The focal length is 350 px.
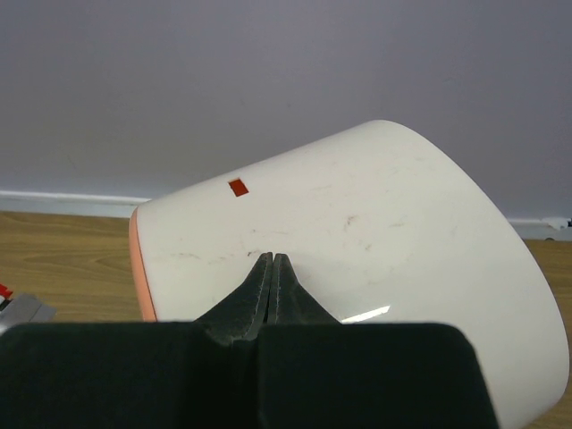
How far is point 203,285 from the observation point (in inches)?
5.78

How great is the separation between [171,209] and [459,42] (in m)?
0.259

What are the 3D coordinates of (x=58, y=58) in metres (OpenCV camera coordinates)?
(-0.213, -0.146, 0.321)

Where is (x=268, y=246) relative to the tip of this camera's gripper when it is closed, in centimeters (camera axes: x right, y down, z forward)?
(-0.3, -0.7, 0.6)

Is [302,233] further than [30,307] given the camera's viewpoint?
No

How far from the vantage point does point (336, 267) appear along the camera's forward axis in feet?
0.479

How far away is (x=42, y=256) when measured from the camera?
0.455 m

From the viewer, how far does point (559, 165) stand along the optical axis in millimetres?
375

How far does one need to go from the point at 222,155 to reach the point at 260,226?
10.45 inches

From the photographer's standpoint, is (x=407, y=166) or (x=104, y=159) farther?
(x=104, y=159)

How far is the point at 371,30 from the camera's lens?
0.905 ft

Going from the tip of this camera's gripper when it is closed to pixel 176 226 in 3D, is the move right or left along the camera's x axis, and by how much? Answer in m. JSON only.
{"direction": "left", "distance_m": 0.047}

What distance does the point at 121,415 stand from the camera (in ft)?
0.096

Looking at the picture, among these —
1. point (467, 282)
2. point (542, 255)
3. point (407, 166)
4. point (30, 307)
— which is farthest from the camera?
point (542, 255)

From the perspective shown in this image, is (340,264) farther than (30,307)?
No

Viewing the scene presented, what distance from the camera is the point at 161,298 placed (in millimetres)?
145

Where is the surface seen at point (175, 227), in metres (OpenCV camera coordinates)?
(-0.053, 0.005, 0.165)

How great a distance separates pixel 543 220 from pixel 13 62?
2.044 feet

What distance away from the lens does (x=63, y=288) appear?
0.428 meters

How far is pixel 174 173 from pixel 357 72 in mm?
257

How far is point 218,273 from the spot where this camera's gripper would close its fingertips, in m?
0.024

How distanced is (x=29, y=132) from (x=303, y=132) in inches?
12.72

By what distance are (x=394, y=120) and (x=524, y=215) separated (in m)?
0.245

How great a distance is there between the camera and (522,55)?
0.921 ft

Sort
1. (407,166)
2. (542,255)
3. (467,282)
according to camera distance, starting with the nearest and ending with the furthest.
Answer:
(467,282) < (407,166) < (542,255)

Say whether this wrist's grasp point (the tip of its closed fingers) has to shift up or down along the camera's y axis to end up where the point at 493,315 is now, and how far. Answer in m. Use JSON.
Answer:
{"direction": "down", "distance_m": 0.019}

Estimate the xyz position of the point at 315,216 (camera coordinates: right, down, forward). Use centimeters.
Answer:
(1.2, 0.0, 16.1)
